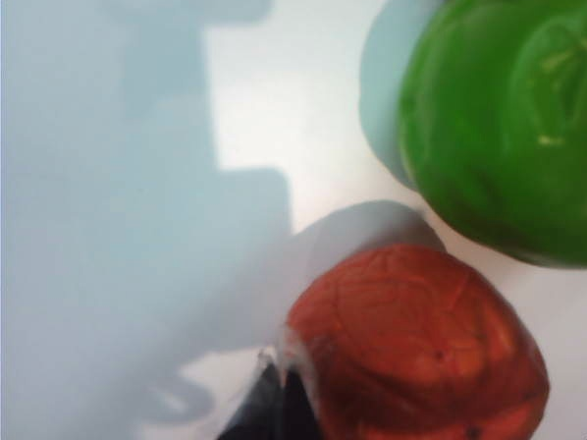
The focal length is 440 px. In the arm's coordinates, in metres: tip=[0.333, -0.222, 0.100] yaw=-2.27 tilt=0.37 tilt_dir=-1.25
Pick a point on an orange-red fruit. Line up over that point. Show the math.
Orange-red fruit: pixel (418, 347)
Where the gripper would land: (261, 280)
Gap right in the picture ≈ 0.034 m
Gap up in the picture ≈ 0.001 m
Picture right, in the arm's axes = (cos(yaw), sin(yaw)) = (cos(-2.27), sin(-2.27)) = (-0.644, -0.765)
Picture up, in the arm's axes = (-sin(yaw), cos(yaw)) = (0.765, -0.644)
Move = gap right · picture right + gap up · picture up = 0.034 · (-0.644, -0.765) + 0.001 · (0.765, -0.644) = (-0.021, -0.027) m
Goal = tip + move = (0.333, -0.222) + (-0.021, -0.027) = (0.312, -0.249) m
Distance to move = √((-0.021)² + (-0.027)²) = 0.034 m
Lined up before the move (within 0.02 m)? 0.034 ≥ 0.02, so no
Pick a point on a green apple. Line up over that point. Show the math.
Green apple: pixel (519, 116)
Where the gripper would land: (261, 280)
Gap right in the picture ≈ 0.045 m
Gap up in the picture ≈ 0.056 m
Picture right, in the arm's axes = (cos(yaw), sin(yaw)) = (cos(-2.27), sin(-2.27)) = (-0.644, -0.765)
Picture up, in the arm's axes = (-sin(yaw), cos(yaw)) = (0.765, -0.644)
Move = gap right · picture right + gap up · picture up = 0.045 · (-0.644, -0.765) + 0.056 · (0.765, -0.644) = (0.014, -0.070) m
Goal = tip + move = (0.333, -0.222) + (0.014, -0.070) = (0.347, -0.292) m
Distance to move = √(0.014² + (-0.070)²) = 0.071 m
Lined up before the move (within 0.02 m)? 0.071 ≥ 0.02, so no
